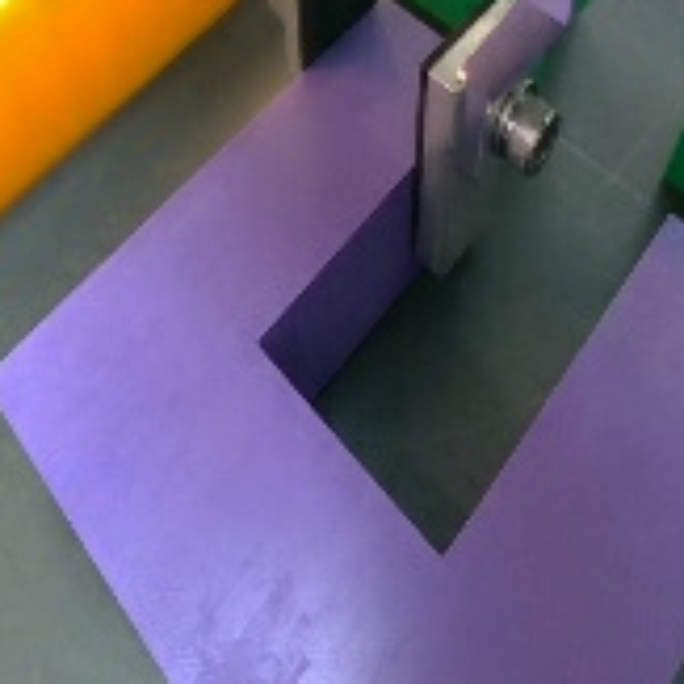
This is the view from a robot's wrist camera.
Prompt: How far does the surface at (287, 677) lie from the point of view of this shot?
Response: Roughly 0.098 meters

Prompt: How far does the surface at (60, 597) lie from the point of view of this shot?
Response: Roughly 0.125 meters

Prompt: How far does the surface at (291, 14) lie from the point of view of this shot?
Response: Roughly 0.143 meters

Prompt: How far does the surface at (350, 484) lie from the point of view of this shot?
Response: Roughly 0.110 meters

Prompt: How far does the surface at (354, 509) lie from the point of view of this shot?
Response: Roughly 0.108 meters

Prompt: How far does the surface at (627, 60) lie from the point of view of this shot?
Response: Roughly 0.177 meters

